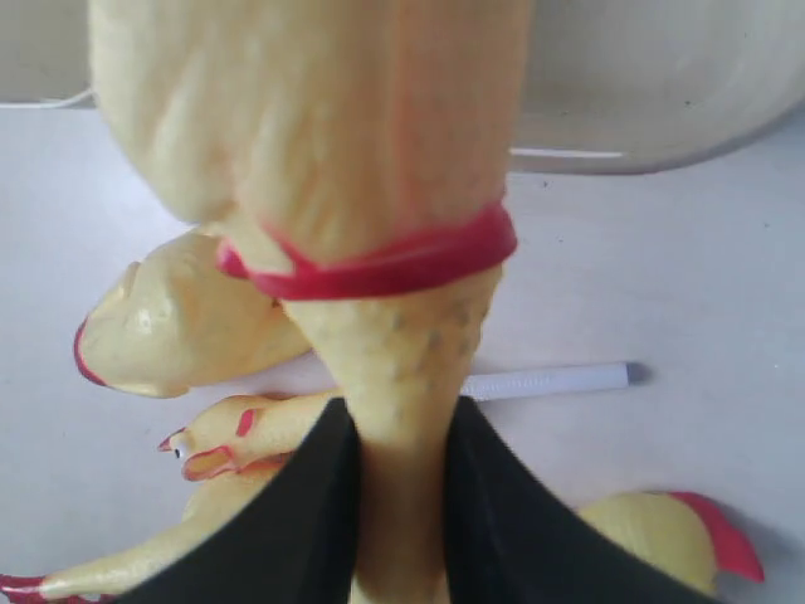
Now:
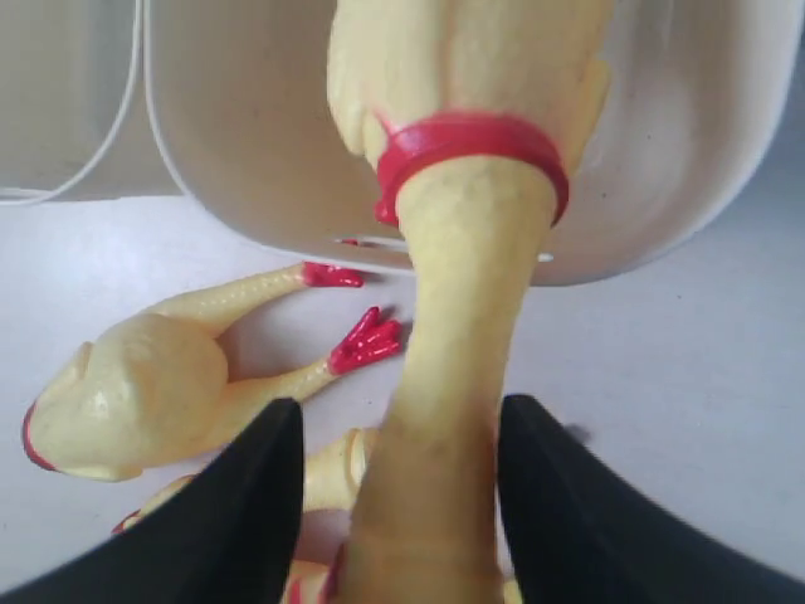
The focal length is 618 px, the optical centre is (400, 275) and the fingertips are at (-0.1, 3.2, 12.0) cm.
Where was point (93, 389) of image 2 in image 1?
[139, 306]
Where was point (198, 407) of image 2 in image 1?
[241, 328]
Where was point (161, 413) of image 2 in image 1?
[204, 332]
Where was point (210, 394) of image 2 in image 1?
[254, 316]
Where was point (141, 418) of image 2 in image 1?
[184, 337]
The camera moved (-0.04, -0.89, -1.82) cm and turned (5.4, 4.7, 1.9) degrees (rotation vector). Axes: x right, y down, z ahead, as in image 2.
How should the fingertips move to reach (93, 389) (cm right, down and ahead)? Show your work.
In image 1: (139, 306)
Lens distortion: small, but the shift is too small to rely on once the turn is undone
Estimated depth ≈ 30.9 cm
Right of the camera ≈ -15.2 cm
Down from the camera ≈ 5.6 cm
Offset = (right, down, depth) - fingertips = (-15.2, 5.6, 30.9) - (-0.1, 3.2, 12.0) = (-15.1, 2.4, 18.9) cm
Between the fingers? no
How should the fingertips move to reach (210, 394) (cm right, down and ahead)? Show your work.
In image 1: (254, 316)
Lens distortion: small, but the shift is too small to rely on once the turn is undone
Estimated depth ≈ 32.9 cm
Right of the camera = (x - centre x) · depth / focal length = (210 - 400) · 32.9 / 618 = -10.1 cm
Down from the camera = (y - centre y) · depth / focal length = (394 - 275) · 32.9 / 618 = 6.3 cm
Offset = (right, down, depth) - fingertips = (-10.1, 6.3, 32.9) - (-0.1, 3.2, 12.0) = (-10.0, 3.1, 20.9) cm
Between the fingers? no
